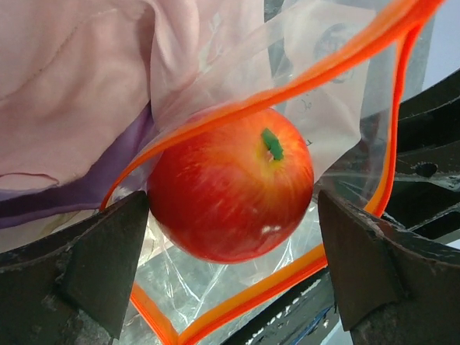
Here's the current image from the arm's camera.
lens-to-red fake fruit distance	117 millimeters.
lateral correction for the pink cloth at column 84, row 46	Left.
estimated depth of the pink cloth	117 millimeters.
